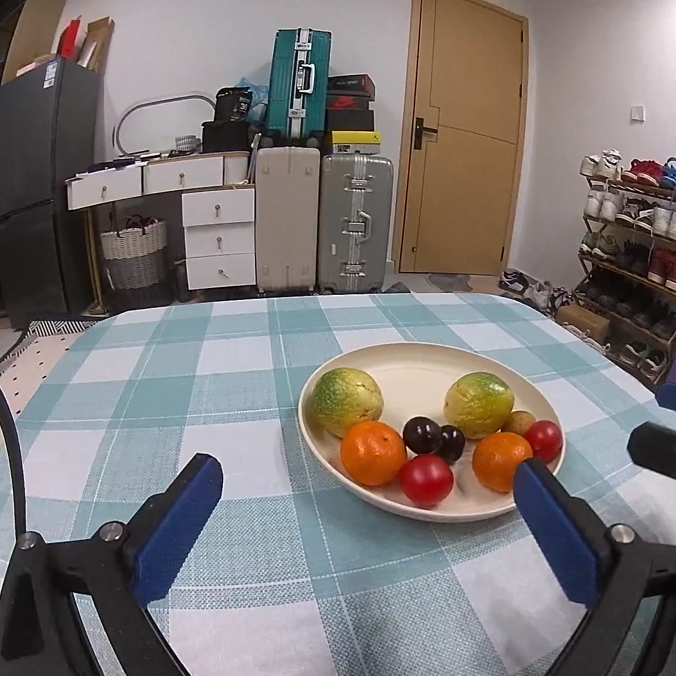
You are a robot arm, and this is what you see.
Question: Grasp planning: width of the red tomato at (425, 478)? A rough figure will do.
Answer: Roughly 3 centimeters.

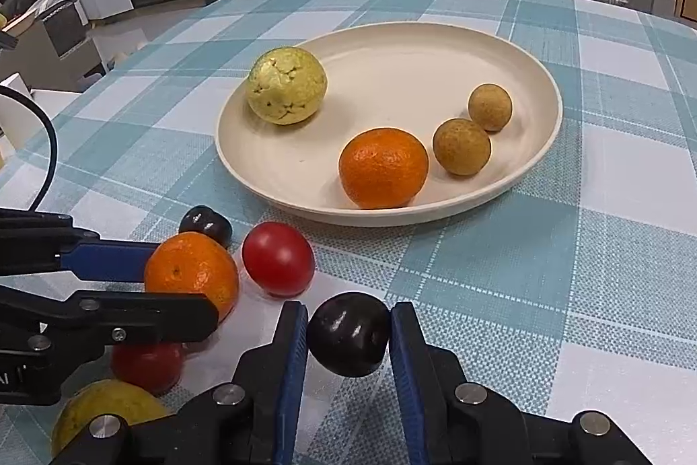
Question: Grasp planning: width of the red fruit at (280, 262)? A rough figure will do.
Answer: Roughly 3 centimeters.

